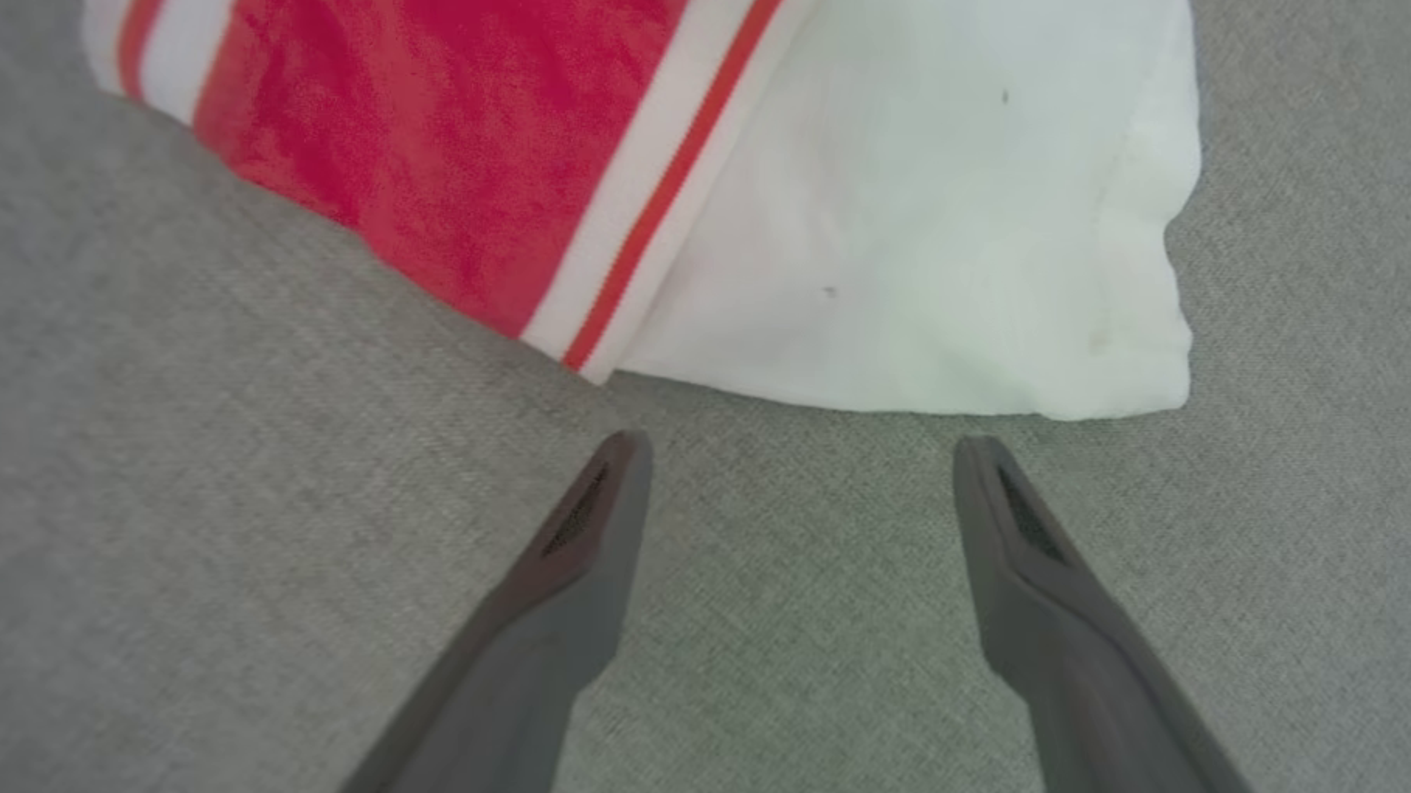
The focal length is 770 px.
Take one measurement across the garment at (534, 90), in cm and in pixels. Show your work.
Actual size ≈ 19.7 cm
Opposite edges: (110, 90), (1192, 90)
Size in the image = 1192 − 110 = 1082 px
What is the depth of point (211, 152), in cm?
13.1
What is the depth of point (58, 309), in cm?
12.6
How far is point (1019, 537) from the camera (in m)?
0.089
